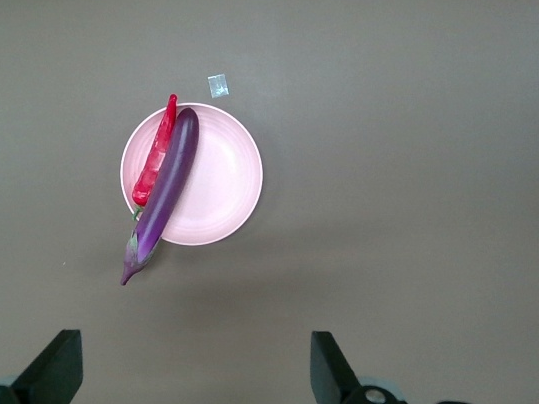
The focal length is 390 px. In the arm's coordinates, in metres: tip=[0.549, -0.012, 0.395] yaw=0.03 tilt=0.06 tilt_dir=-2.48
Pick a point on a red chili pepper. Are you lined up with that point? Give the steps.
Red chili pepper: pixel (142, 189)
Spot straight below the gripper: (229, 202)
Gap right in the image ≈ -0.118 m
Gap up in the image ≈ 0.023 m
Image right, in the arm's axes = (cos(yaw), sin(yaw)) = (cos(0.03), sin(0.03)) = (1.000, 0.030)
Image up, in the arm's axes = (-sin(yaw), cos(yaw)) = (-0.030, 1.000)
Move = gap right × image right + gap up × image up = -0.118 × (1.000, 0.030) + 0.023 × (-0.030, 1.000) = (-0.119, 0.019) m
New position = tip + move = (0.549, -0.012) + (-0.119, 0.019) = (0.430, 0.007) m
Length of the move = √((-0.119)² + 0.019²) = 0.121 m
Lined up (within 0.02 m)? 0.121 ≥ 0.02, so no
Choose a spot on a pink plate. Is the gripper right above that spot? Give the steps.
Pink plate: pixel (217, 201)
Spot straight below the gripper: (229, 202)
Gap right in the image ≈ -0.017 m
Gap up in the image ≈ 0.002 m
Image right, in the arm's axes = (cos(yaw), sin(yaw)) = (cos(0.03), sin(0.03)) = (1.000, 0.030)
Image up, in the arm's axes = (-sin(yaw), cos(yaw)) = (-0.030, 1.000)
Move = gap right × image right + gap up × image up = -0.017 × (1.000, 0.030) + 0.002 × (-0.030, 1.000) = (-0.017, 0.001) m
New position = tip + move = (0.549, -0.012) + (-0.017, 0.001) = (0.532, -0.011) m
Length of the move = √((-0.017)² + 0.001²) = 0.017 m
Lined up (within 0.02 m)? 0.017 < 0.02, so yes
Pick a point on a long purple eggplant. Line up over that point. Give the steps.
Long purple eggplant: pixel (182, 148)
Spot straight below the gripper: (229, 202)
Gap right in the image ≈ -0.059 m
Gap up in the image ≈ 0.078 m
Image right, in the arm's axes = (cos(yaw), sin(yaw)) = (cos(0.03), sin(0.03)) = (1.000, 0.030)
Image up, in the arm's axes = (-sin(yaw), cos(yaw)) = (-0.030, 1.000)
Move = gap right × image right + gap up × image up = -0.059 × (1.000, 0.030) + 0.078 × (-0.030, 1.000) = (-0.061, 0.076) m
New position = tip + move = (0.549, -0.012) + (-0.061, 0.076) = (0.488, 0.064) m
Length of the move = √((-0.061)² + 0.076²) = 0.097 m
Lined up before the move (within 0.02 m)? 0.097 ≥ 0.02, so no
